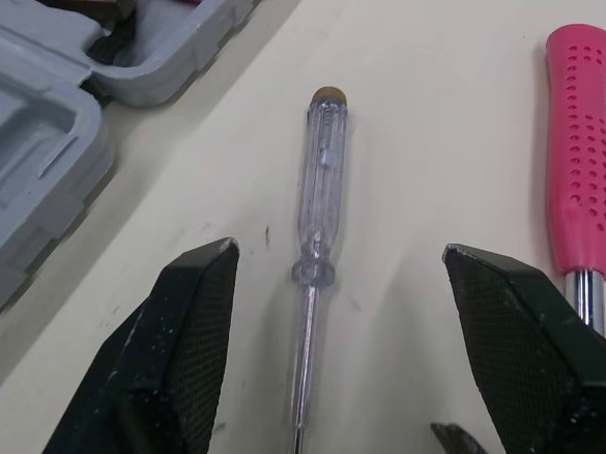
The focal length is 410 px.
For this image, determine the depth of the point at x=538, y=82.
[A] 159 mm
[B] 79 mm
[C] 322 mm
[D] 39 mm
A
Distance of the point at x=493, y=404 relative to the point at x=356, y=161?
[A] 173 mm
[B] 88 mm
[C] 45 mm
[D] 340 mm
B
Guess how far the point at x=356, y=161 is from the lens.
[A] 285 mm
[B] 142 mm
B
